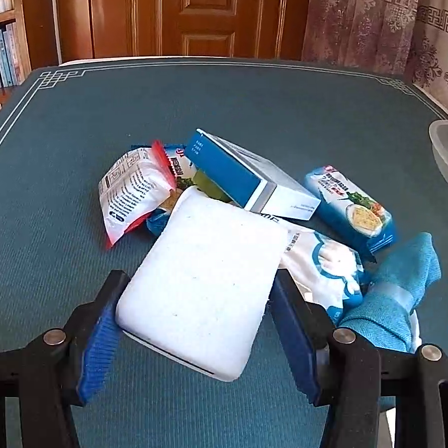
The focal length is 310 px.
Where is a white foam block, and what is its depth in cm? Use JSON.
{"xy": [195, 298], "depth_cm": 9.5}
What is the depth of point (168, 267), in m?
0.101
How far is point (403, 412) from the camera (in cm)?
5.1
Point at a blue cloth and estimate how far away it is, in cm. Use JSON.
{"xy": [410, 267], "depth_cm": 16.5}
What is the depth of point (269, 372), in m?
0.154
